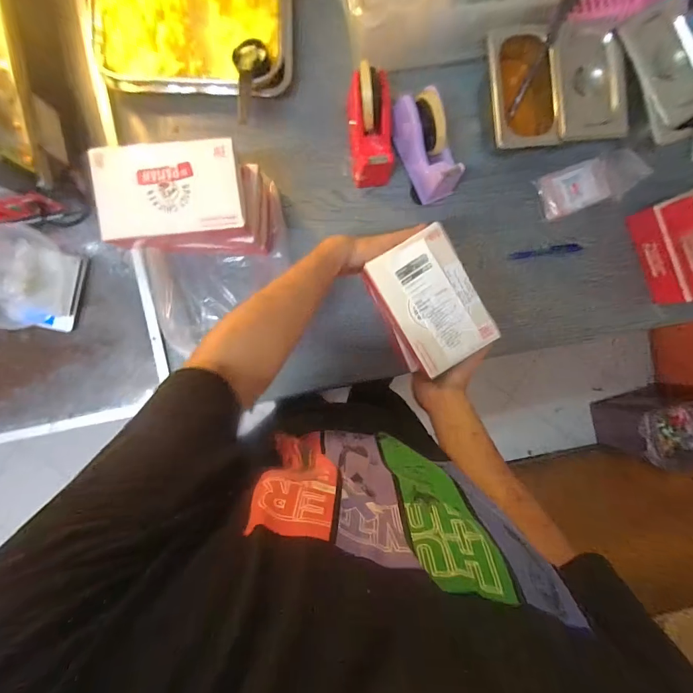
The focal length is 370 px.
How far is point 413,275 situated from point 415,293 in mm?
23

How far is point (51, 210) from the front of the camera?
56.5 centimetres

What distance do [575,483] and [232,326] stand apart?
5.190 ft

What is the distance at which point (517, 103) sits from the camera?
62.6cm

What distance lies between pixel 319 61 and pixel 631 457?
4.932 ft

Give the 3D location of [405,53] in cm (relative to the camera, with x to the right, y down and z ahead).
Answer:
(9.7, -47.9, 61.2)

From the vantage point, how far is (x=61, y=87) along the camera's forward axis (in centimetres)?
57.2

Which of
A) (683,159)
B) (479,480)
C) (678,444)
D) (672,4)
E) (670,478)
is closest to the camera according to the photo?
(479,480)

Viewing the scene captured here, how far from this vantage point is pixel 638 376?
151.3 centimetres

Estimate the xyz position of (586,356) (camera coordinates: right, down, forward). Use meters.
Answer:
(0.978, 0.042, 1.524)

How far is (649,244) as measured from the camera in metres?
0.668

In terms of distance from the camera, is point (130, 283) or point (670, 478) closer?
point (130, 283)

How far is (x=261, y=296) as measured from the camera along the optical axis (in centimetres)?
39.8

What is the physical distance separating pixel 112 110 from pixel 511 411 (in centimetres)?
156.7

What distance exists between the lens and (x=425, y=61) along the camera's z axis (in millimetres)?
622

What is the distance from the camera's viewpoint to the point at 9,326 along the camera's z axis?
1.967 ft

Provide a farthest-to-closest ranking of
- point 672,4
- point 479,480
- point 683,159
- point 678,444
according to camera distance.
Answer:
point 678,444, point 683,159, point 672,4, point 479,480

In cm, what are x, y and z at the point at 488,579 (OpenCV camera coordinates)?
(8.8, 14.4, 23.1)

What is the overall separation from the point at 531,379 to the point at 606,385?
1.013ft

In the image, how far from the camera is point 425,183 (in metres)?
0.624

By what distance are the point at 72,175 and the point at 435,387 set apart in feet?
2.084

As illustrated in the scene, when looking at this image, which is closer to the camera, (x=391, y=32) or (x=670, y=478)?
(x=391, y=32)

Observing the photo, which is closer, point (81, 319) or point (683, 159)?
point (81, 319)
